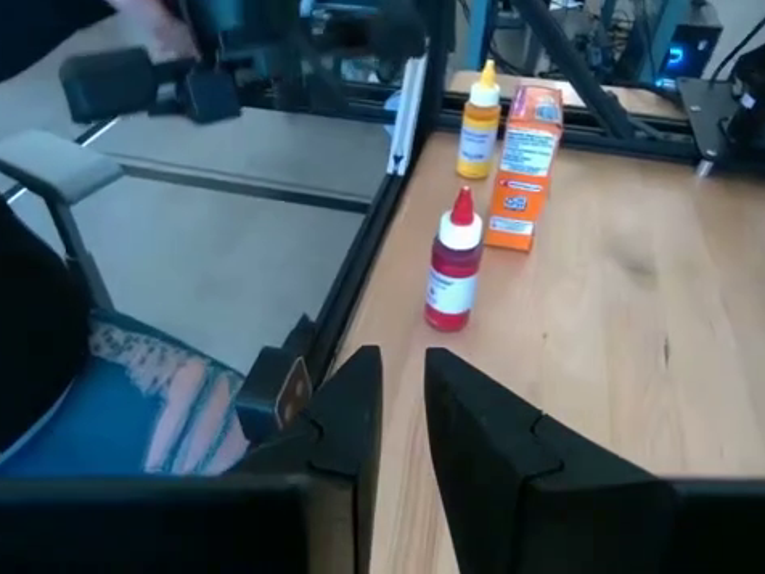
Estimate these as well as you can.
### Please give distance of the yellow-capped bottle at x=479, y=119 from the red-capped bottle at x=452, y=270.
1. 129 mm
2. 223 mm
2

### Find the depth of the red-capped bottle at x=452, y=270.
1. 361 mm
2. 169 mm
1

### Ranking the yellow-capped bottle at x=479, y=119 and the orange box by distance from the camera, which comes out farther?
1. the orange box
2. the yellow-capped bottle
2

